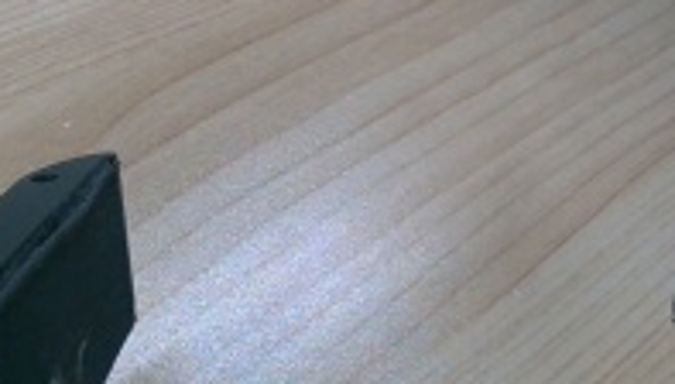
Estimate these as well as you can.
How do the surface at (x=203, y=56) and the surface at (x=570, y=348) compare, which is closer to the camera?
the surface at (x=570, y=348)
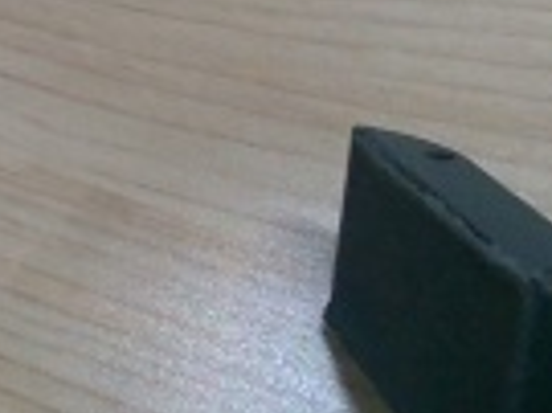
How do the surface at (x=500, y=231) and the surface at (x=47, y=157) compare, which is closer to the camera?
the surface at (x=500, y=231)
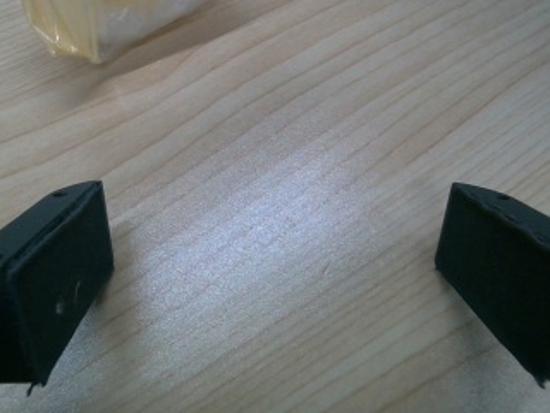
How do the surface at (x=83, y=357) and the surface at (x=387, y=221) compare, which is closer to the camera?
the surface at (x=83, y=357)
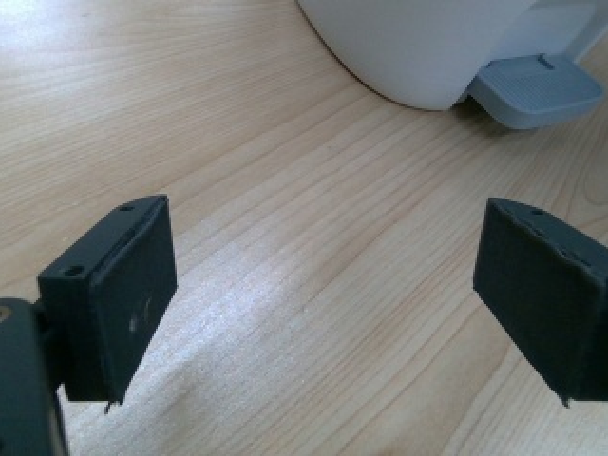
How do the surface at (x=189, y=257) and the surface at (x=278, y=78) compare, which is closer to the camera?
the surface at (x=189, y=257)
